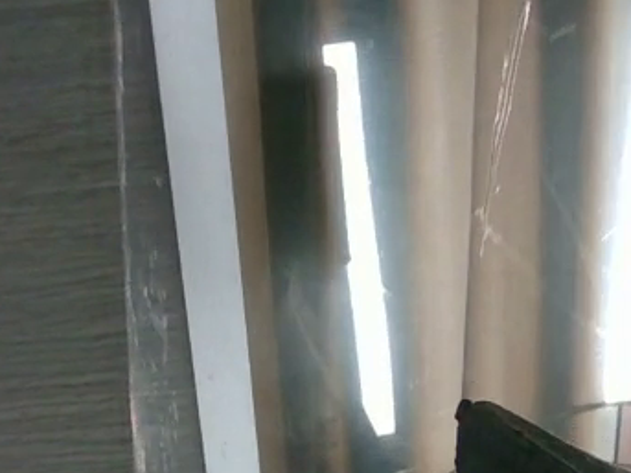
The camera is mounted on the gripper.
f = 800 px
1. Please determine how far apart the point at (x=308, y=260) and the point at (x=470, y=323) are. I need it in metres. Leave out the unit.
0.053
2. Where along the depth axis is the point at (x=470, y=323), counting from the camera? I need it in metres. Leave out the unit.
0.241
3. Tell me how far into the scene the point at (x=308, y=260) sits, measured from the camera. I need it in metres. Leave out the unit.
0.230
